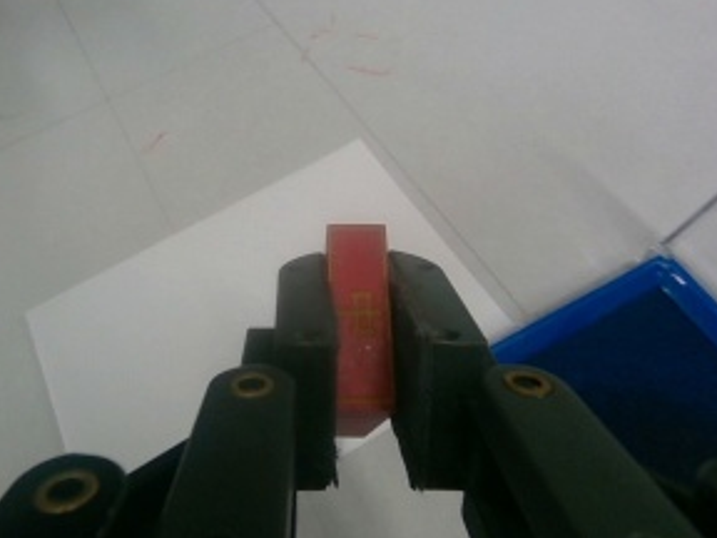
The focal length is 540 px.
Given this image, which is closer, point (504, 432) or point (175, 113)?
point (504, 432)

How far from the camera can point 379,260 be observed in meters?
0.10

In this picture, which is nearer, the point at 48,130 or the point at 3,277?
the point at 3,277

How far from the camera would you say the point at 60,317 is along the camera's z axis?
0.19 metres

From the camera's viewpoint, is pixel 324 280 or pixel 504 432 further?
pixel 324 280

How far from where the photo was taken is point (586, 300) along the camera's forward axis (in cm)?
16.9

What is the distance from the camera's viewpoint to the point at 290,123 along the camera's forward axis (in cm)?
23.4

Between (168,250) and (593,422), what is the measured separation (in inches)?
6.83

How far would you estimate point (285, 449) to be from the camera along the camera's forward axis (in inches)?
2.32

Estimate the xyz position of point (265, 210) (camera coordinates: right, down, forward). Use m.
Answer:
(-0.037, -0.023, 0.211)

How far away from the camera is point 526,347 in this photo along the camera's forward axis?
0.16 m

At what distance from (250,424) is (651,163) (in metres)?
0.20

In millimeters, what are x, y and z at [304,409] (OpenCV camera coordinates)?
(-8, 20, 78)

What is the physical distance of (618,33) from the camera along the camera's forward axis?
9.87 inches

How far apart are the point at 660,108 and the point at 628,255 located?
74 mm

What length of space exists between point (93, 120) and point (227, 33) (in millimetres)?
80

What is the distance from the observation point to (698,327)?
0.548 feet

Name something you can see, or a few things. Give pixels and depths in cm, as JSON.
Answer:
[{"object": "white paper sheet", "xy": [155, 332], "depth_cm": 18.8}, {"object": "thin red rectangular card", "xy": [357, 312], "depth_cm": 9.4}]
